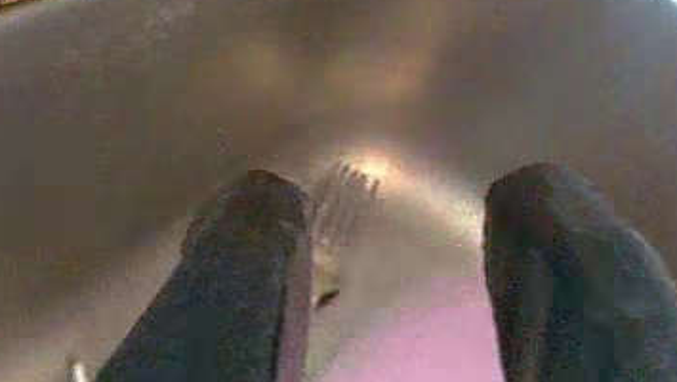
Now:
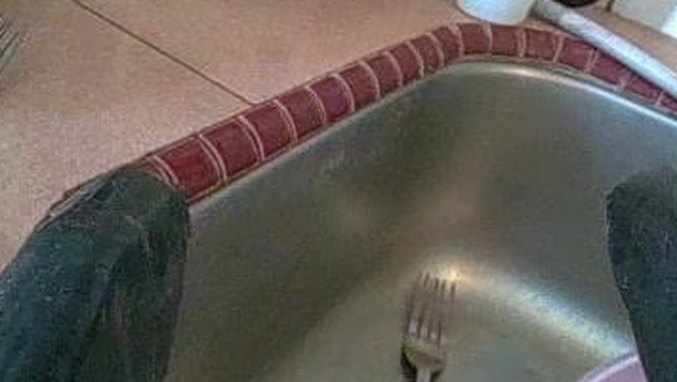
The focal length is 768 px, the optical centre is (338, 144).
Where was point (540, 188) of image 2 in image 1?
[502, 77]
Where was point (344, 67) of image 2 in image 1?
out of view
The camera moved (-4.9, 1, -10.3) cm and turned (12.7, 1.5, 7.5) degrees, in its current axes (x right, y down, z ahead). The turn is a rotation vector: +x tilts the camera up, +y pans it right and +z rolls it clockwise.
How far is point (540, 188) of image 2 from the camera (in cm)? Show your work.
In image 1: (502, 77)
Lens distortion: small
Without the rotation = (502, 77) rotated by (-12.7, -1.5, -7.5) degrees = (482, 228)
Parallax in x = 482 − 540 = -58 px
Pixels from centre = 482 − 338 = 144 px
Depth = (focal length × move right − pixels from centre × move ahead) ÷ parallax = (768 × (-4.9) − 144 × (-10.3)) ÷ (-58) = (-3763.2 − (-1483.2)) ÷ (-58) = -2280 ÷ (-58) = 39.3 cm
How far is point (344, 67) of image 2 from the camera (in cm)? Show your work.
In image 1: out of view, so can't triangulate
Estimated depth ≈ 31.5 cm
